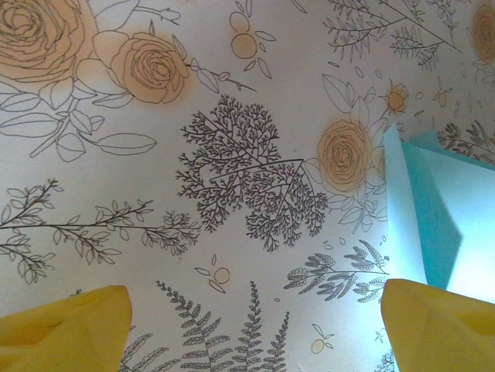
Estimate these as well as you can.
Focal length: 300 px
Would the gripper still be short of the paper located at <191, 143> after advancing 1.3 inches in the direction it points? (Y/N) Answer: Y
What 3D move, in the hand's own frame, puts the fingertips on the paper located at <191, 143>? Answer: left by 1.0 inches, up by 1.3 inches, forward by 2.0 inches
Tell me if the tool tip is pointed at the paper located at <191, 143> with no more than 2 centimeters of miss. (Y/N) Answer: N
